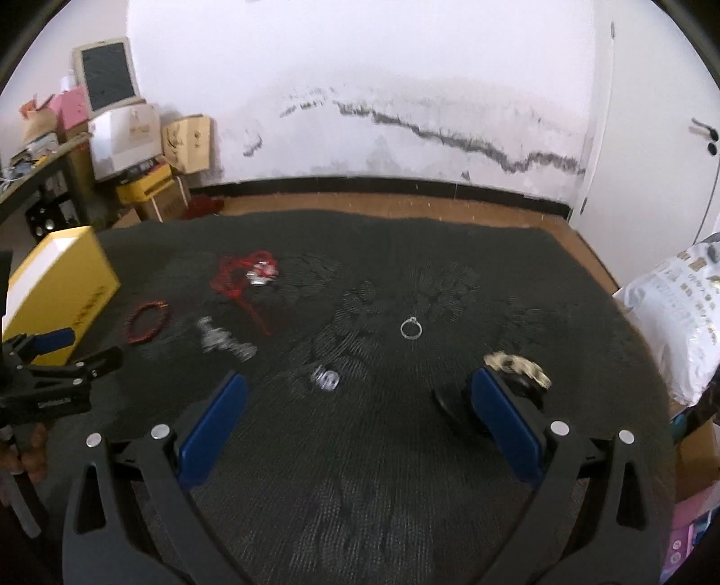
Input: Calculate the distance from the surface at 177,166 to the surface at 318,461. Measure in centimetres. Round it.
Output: The distance is about 174 centimetres.
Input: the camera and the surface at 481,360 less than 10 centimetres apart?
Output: no
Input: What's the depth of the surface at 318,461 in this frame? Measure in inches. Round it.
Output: Depth: 6 inches.
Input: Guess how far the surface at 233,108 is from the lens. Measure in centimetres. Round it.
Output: Roughly 117 centimetres.
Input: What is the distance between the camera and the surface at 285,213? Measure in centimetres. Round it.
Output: Looks like 41 centimetres.
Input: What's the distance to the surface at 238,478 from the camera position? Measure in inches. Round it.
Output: I'd say 6 inches.
